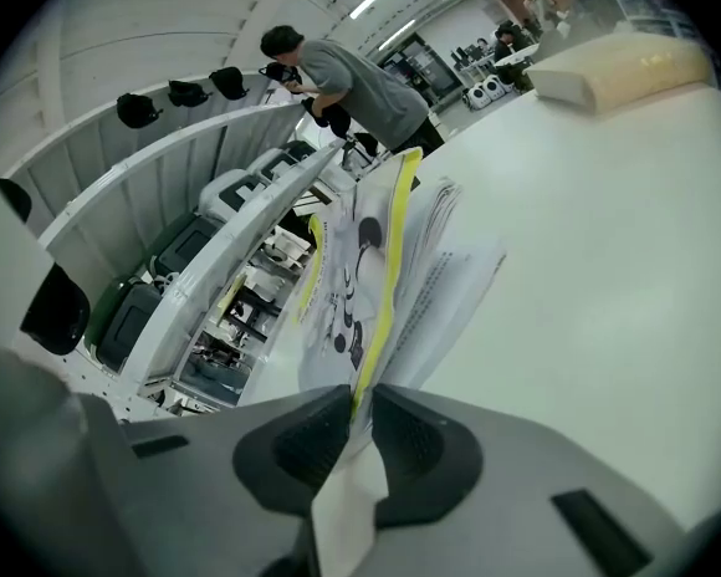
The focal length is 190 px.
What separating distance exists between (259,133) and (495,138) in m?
1.273

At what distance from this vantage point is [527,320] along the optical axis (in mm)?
73

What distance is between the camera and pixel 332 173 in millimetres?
1648

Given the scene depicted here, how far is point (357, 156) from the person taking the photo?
2.172 m

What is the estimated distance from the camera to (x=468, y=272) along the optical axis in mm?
106

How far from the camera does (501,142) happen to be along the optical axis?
16.2cm

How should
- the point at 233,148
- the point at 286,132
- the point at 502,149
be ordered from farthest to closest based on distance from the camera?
1. the point at 286,132
2. the point at 233,148
3. the point at 502,149

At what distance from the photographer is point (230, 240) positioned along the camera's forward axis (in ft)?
1.442

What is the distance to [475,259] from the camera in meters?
0.107

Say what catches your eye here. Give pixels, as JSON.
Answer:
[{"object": "book", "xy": [379, 280]}]

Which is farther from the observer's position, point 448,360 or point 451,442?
point 448,360

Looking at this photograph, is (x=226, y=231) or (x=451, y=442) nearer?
(x=451, y=442)

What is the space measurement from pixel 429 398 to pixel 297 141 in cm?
149.9

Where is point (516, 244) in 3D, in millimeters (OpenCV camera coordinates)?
(98, -28, 97)

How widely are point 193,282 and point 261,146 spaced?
47.11 inches

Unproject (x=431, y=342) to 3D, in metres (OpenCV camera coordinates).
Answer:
(0.041, 0.031, 0.101)

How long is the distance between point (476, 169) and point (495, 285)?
0.523ft

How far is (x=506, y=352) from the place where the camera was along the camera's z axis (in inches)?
2.91
